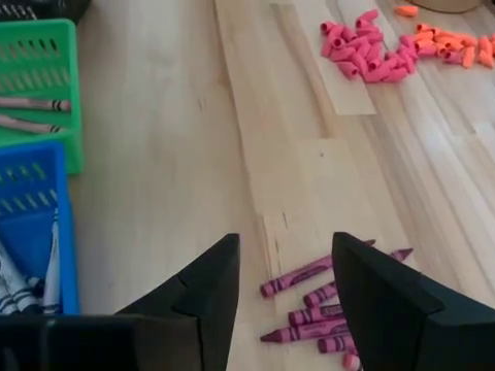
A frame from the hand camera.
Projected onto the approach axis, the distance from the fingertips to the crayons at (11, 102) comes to 172 mm.
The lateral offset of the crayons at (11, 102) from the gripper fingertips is 207 mm left.
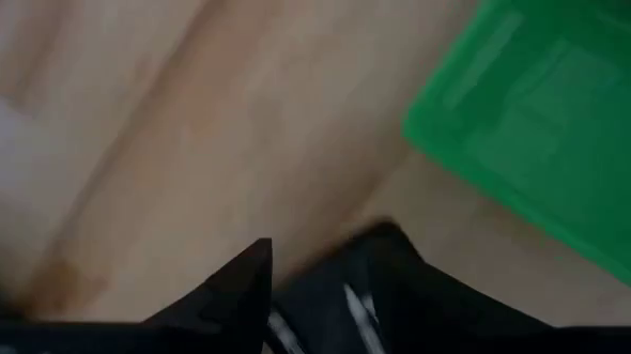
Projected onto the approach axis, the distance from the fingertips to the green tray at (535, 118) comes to 79 mm.
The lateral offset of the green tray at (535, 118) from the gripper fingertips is 112 mm right.
